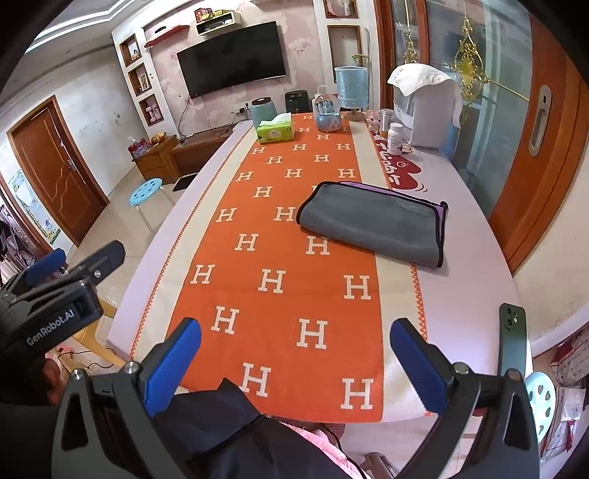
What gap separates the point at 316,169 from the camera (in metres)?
0.616

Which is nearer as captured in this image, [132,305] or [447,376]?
[447,376]

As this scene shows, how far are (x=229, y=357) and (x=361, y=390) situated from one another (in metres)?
0.207

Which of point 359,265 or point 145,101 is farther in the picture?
point 145,101

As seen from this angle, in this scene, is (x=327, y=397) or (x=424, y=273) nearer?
(x=327, y=397)

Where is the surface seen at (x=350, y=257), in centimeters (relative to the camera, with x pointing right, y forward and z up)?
(10.1, 40.8, -0.7)

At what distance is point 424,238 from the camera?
39.2cm

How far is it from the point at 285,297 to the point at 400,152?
589 mm

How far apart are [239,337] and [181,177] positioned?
262.5cm

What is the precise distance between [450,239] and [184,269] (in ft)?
1.902

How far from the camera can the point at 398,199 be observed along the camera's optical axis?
0.475 m

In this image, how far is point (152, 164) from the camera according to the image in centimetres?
213.5

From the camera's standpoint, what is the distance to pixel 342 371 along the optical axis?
11.23 inches

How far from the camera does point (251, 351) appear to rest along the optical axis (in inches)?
12.69

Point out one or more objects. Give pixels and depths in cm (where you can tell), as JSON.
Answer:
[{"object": "blue lamp", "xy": [349, 90], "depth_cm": 73.1}, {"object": "green tissue pack", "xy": [276, 131], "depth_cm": 74.2}, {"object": "white appliance", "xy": [426, 111], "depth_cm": 52.7}, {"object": "green phone", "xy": [510, 339]}, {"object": "teal jar", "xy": [263, 111], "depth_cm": 82.1}]

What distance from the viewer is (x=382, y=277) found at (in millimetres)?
372

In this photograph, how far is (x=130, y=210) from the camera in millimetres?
2168

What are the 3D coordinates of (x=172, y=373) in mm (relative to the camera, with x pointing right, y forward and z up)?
(-55, 79, -53)
